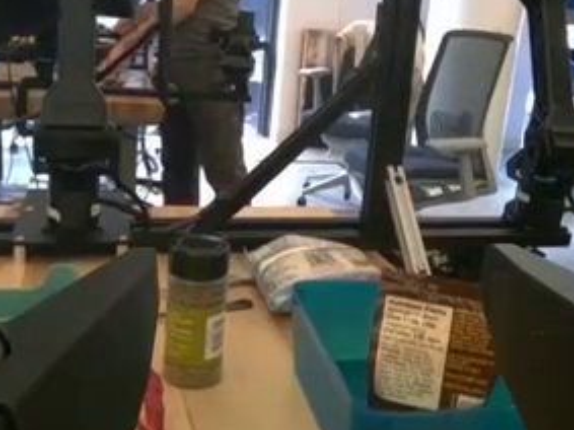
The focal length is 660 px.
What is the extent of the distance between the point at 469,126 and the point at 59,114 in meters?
2.548

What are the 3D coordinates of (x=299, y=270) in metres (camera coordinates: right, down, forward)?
(0.011, 0.051, 0.623)

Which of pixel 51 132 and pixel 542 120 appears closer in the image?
pixel 51 132

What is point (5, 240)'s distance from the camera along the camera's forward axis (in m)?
0.709

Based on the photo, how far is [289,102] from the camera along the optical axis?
4.630m

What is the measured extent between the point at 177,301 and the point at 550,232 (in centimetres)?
59.6

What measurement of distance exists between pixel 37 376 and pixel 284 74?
4612mm

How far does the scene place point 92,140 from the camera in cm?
67.8

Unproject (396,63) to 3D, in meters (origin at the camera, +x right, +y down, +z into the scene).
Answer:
(0.127, -0.176, 0.755)

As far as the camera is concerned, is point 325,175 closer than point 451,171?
No

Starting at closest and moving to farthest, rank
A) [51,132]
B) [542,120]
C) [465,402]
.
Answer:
[465,402], [51,132], [542,120]

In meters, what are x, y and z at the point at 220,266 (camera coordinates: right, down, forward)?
(-0.049, 0.036, 0.479)

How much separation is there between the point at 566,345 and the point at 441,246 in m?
0.783

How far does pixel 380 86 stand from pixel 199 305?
15.74 inches

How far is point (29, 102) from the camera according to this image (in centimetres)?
185.3

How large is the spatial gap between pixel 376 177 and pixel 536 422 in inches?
27.93

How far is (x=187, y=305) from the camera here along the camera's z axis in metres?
0.477

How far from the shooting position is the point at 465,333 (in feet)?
1.316

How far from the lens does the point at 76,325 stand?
0.076 m

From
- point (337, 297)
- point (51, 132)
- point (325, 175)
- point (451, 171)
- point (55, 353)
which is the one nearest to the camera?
point (55, 353)

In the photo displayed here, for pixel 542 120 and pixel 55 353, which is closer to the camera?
pixel 55 353

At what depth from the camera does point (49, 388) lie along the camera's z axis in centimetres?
6.6

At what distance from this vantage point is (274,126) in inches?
183.52
